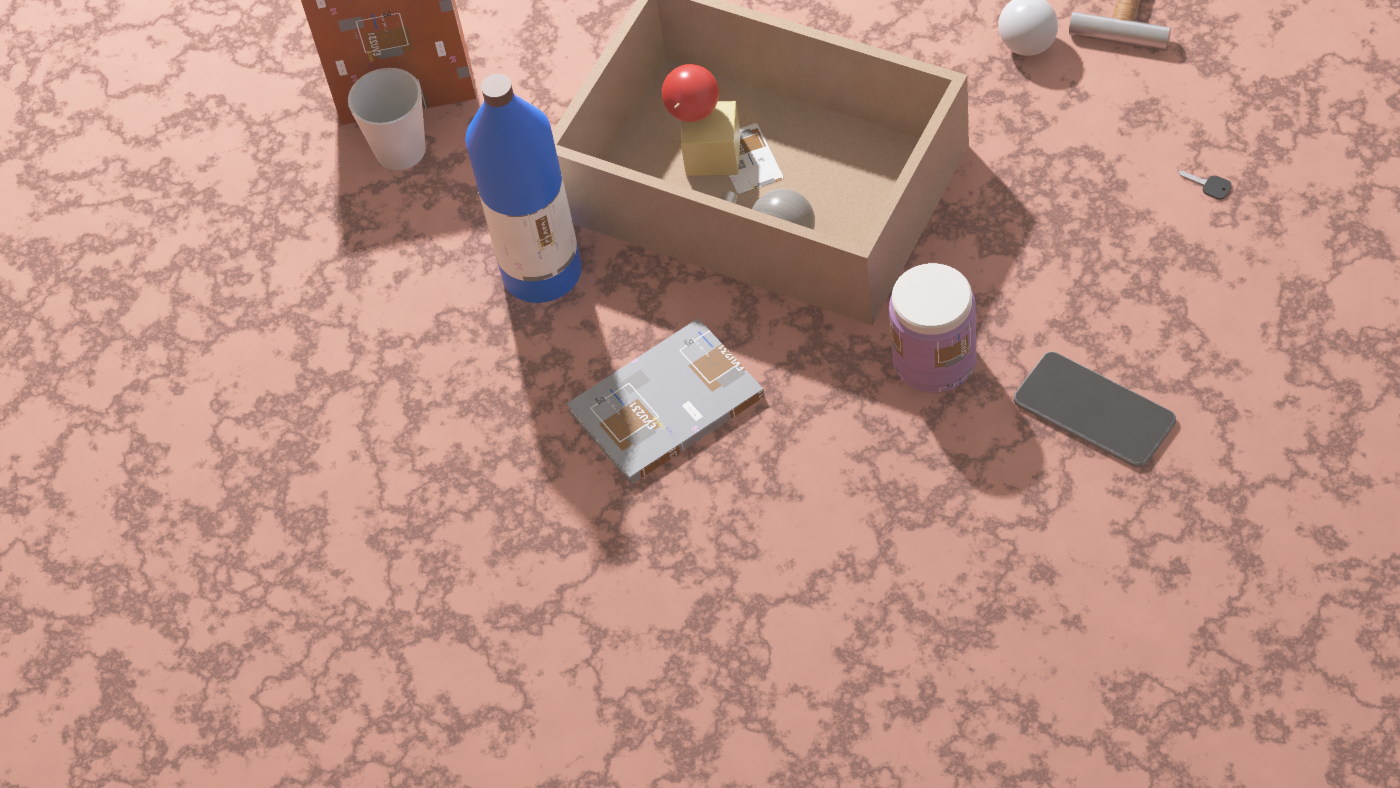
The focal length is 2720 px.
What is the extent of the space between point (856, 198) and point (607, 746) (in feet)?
2.285

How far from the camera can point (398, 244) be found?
2.991 m

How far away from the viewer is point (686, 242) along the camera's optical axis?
290.7cm

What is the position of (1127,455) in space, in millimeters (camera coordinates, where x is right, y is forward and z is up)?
(431, 2742, -62)

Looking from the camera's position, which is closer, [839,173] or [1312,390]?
[1312,390]

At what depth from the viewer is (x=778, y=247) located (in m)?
2.831

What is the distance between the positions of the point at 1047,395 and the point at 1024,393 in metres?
0.024

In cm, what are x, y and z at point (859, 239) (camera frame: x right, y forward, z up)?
(17.2, 293.0, 16.6)

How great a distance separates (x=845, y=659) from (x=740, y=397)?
0.320 m

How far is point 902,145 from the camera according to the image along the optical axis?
2995 mm

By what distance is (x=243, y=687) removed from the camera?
8.866 feet

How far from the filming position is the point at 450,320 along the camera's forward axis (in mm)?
2927

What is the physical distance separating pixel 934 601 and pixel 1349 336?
52.7 cm

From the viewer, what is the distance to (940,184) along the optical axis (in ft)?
9.629

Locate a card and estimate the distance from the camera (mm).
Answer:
(754, 161), 3002 mm

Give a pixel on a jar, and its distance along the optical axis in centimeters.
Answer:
(933, 328), 271.9 centimeters

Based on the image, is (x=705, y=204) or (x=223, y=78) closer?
(x=705, y=204)

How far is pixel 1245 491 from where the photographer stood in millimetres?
2716
